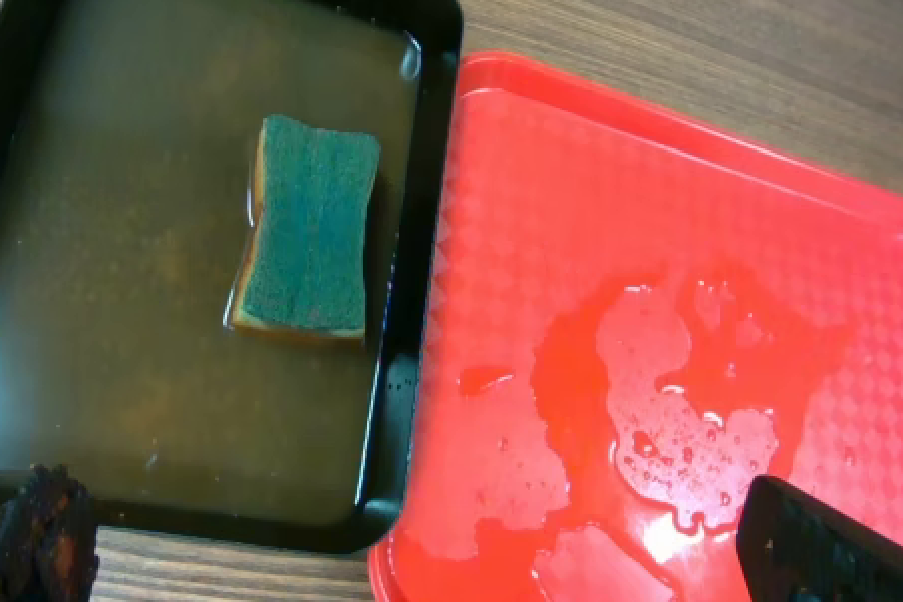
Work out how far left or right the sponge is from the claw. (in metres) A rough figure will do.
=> left by 0.05
